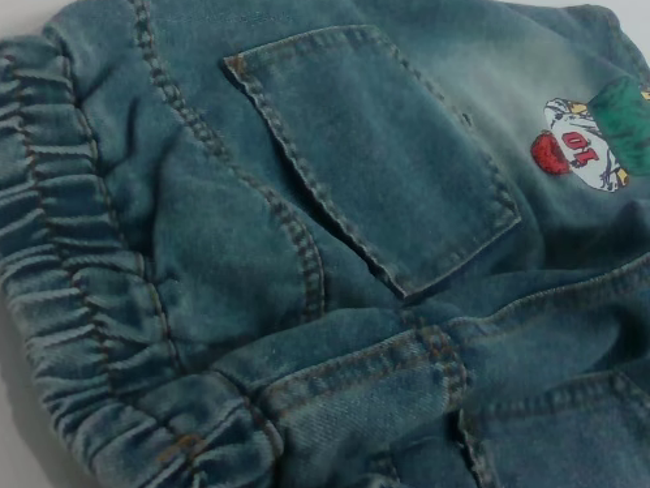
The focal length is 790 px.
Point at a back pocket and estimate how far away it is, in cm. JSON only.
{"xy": [387, 161], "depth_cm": 33.8}
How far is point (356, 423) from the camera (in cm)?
22.6
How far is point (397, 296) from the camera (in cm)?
28.7
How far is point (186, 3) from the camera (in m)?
0.31
